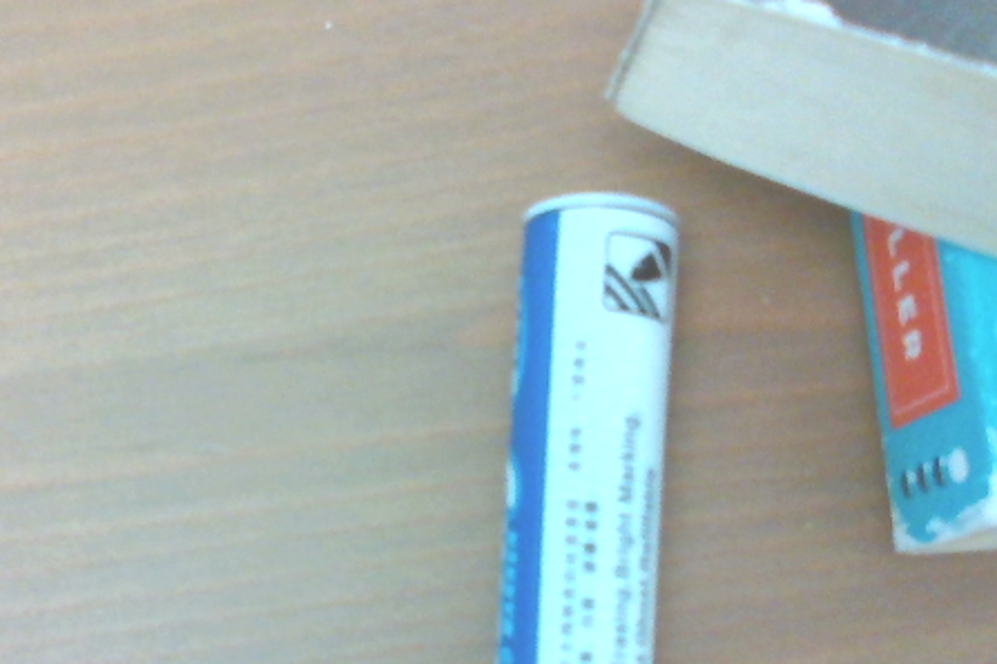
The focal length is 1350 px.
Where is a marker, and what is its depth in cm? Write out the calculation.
Location: (603, 252)
Edges: (501, 613), (653, 621)
Span in pixels = √((653 - 501)² + (621 - 613)²) = 152 px
Real span ≈ 1.5 cm
Depth = focal length · real span / span in pixels = 1350 · 1.5 / 152 = 13.3 cm
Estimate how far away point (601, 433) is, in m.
0.139
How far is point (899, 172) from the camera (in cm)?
12.6
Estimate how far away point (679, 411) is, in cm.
15.4
